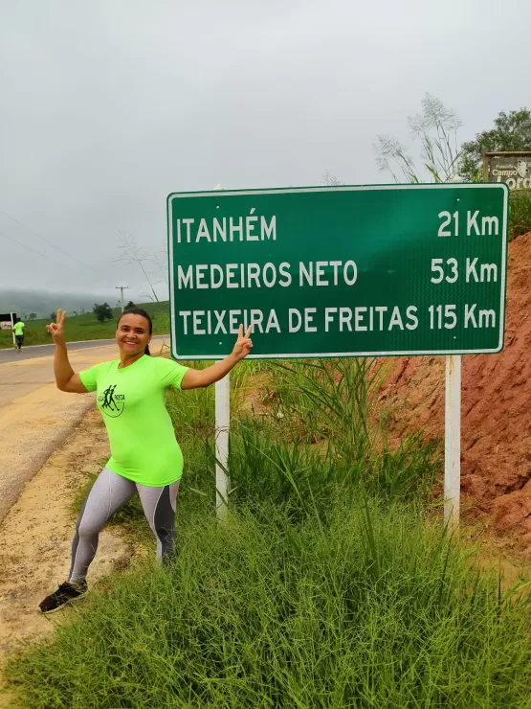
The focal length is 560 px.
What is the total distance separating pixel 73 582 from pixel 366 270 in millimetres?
2157

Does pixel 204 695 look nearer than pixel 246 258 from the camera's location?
Yes

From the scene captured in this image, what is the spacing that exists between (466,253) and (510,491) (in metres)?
1.46

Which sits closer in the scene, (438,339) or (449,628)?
(449,628)

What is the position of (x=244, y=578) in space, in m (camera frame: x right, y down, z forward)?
(-0.08, 0.87, 2.19)

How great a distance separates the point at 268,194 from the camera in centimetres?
300

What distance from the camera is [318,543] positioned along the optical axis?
7.38 ft

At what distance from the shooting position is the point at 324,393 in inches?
145

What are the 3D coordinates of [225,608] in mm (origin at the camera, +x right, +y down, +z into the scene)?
(-146, 925, 2047)

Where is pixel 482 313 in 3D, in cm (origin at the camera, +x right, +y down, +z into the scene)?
(118, -22, 306)

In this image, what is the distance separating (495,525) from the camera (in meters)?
3.12

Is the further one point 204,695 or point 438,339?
point 438,339

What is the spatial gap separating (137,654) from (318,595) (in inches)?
26.0

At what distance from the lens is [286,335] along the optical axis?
9.91 feet

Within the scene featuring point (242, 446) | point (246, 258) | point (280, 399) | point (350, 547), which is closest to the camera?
point (350, 547)

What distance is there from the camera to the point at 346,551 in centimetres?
219

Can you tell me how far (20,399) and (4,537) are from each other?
6659 mm

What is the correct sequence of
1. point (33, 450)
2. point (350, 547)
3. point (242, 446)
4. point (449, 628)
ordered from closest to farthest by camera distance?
1. point (449, 628)
2. point (350, 547)
3. point (242, 446)
4. point (33, 450)

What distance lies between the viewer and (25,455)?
5.79 m

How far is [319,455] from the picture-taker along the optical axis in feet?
11.1

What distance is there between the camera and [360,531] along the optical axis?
236 cm

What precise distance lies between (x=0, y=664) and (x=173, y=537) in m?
0.84

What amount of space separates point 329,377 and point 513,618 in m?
1.91
